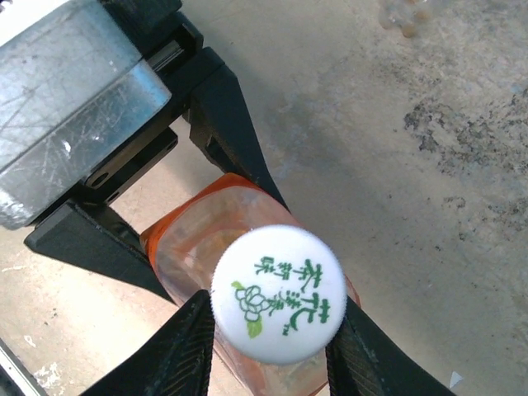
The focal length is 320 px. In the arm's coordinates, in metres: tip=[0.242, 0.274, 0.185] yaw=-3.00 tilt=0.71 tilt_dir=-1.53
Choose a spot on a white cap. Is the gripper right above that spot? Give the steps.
White cap: pixel (279, 285)
Going straight down, the gripper lands at: (269, 306)
Error right in the picture ≈ -0.001 m
Error up in the picture ≈ 0.007 m
Picture right, in the arm's axes = (cos(yaw), sin(yaw)) = (cos(-3.00), sin(-3.00)) = (-0.990, -0.141)
Picture up, in the arm's axes = (-sin(yaw), cos(yaw)) = (0.141, -0.990)
Move = error right · picture right + error up · picture up = -0.001 · (-0.990, -0.141) + 0.007 · (0.141, -0.990) = (0.002, -0.007) m
Target = tip + move = (0.242, 0.274) + (0.002, -0.007) = (0.244, 0.267) m
Distance to move = √(0.002² + (-0.007)²) = 0.007 m
Lined up (within 0.02 m)? 0.007 < 0.02, so yes
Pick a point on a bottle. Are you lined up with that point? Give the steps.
Bottle: pixel (226, 228)
Going straight down, the gripper lands at: (269, 306)
Error right in the picture ≈ -0.014 m
Error up in the picture ≈ 0.026 m
Picture right, in the arm's axes = (cos(yaw), sin(yaw)) = (cos(-3.00), sin(-3.00)) = (-0.990, -0.141)
Picture up, in the arm's axes = (-sin(yaw), cos(yaw)) = (0.141, -0.990)
Move = error right · picture right + error up · picture up = -0.014 · (-0.990, -0.141) + 0.026 · (0.141, -0.990) = (0.018, -0.024) m
Target = tip + move = (0.242, 0.274) + (0.018, -0.024) = (0.260, 0.250) m
Distance to move = √(0.018² + (-0.024)²) = 0.030 m
Lined up (within 0.02 m)? 0.030 ≥ 0.02, so no
